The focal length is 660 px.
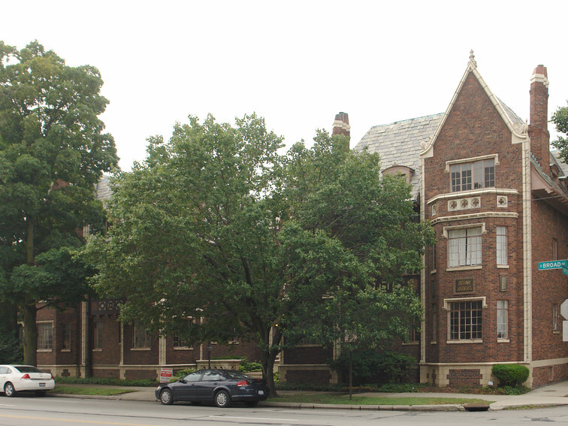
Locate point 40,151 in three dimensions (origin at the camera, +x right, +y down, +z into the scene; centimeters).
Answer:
(-1213, -306, 3429)

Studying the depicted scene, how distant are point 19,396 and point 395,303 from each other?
67.0 ft

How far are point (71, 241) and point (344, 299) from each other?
1816 cm

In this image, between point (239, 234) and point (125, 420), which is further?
point (239, 234)

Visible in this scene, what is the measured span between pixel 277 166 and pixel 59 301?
57.0 ft

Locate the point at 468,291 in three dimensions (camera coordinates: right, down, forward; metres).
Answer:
(7.47, 3.16, 25.95)

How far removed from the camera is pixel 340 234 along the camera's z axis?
2480 centimetres

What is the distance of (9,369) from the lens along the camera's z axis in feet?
105

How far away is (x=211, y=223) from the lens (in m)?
24.4

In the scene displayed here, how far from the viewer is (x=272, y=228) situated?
83.7 feet

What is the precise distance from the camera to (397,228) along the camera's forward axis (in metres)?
24.8

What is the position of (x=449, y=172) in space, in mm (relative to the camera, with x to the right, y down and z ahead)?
(7053, -1732, 27476)

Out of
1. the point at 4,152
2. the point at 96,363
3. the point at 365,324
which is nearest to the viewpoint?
the point at 365,324

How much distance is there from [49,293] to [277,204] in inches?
618

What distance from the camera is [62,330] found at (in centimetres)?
4220

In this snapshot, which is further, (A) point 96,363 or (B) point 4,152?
(A) point 96,363

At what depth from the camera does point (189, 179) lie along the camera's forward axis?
23860 millimetres

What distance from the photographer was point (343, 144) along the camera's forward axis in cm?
2532

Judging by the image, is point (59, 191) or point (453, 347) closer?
point (453, 347)

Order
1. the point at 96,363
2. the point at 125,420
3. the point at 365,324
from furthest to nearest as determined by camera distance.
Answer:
the point at 96,363
the point at 365,324
the point at 125,420

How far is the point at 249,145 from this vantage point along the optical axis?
25.1 meters

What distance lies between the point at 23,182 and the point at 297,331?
18.7 meters

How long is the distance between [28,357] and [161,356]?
23.9 feet
